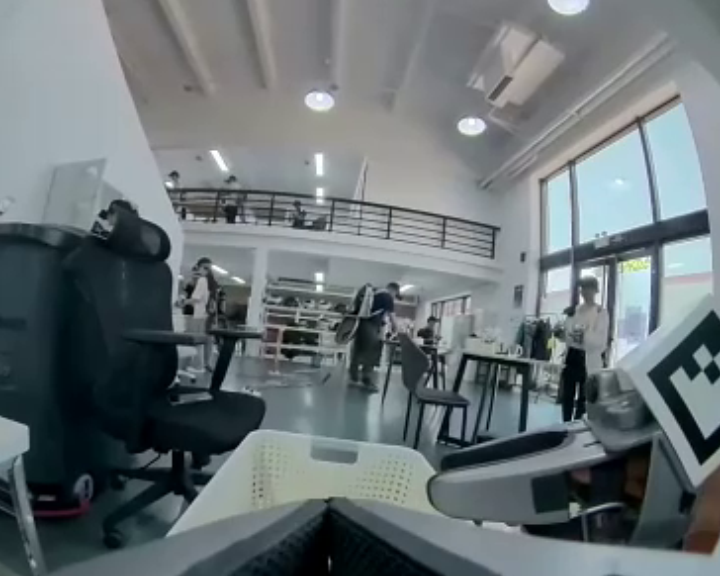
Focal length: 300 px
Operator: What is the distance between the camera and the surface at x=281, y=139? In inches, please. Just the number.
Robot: 248.1
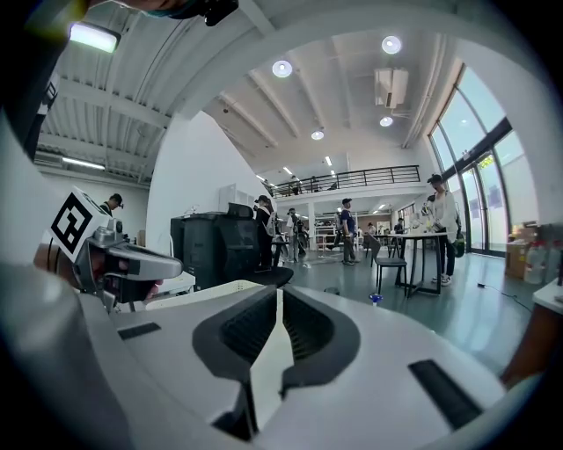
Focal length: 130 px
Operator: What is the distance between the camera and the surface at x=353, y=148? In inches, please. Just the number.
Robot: 205.5
